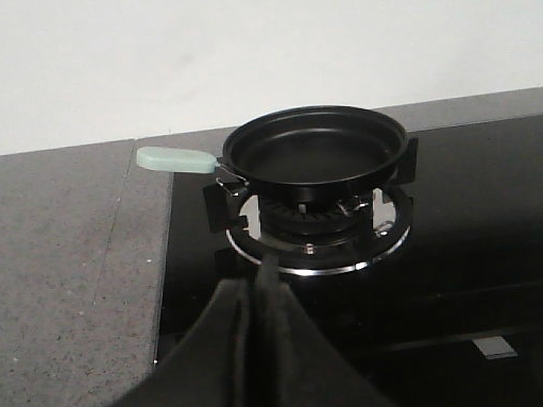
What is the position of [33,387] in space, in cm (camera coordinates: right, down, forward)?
(-17.0, 13.1, 37.2)

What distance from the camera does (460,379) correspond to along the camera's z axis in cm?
34.4

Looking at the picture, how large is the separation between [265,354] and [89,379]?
0.319 meters

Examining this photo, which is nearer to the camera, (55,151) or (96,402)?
(96,402)

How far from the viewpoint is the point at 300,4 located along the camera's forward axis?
2.206 ft

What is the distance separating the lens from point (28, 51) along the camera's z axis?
0.661 m

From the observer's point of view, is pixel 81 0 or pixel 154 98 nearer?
pixel 81 0

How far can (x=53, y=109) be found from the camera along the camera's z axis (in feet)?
2.313

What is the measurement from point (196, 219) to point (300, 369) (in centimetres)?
46.9

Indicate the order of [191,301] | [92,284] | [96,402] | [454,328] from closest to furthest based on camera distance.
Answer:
[96,402], [454,328], [191,301], [92,284]

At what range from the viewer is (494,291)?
411 millimetres

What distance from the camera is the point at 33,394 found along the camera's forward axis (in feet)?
1.202

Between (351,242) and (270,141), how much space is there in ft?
0.456

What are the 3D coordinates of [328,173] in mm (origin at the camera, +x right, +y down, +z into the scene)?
(53, -28, 485)

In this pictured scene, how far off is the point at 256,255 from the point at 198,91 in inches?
13.28

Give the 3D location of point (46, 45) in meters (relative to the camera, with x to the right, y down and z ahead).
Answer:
(-0.286, -0.201, 0.659)

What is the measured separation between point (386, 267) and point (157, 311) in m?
0.195

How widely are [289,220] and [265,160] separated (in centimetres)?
7.8

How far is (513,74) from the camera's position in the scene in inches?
30.04

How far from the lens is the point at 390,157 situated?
18.20 inches

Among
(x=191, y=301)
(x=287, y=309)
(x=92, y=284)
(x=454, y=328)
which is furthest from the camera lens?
(x=92, y=284)

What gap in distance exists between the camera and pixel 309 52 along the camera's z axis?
2.321 ft

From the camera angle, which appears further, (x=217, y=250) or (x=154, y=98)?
(x=154, y=98)
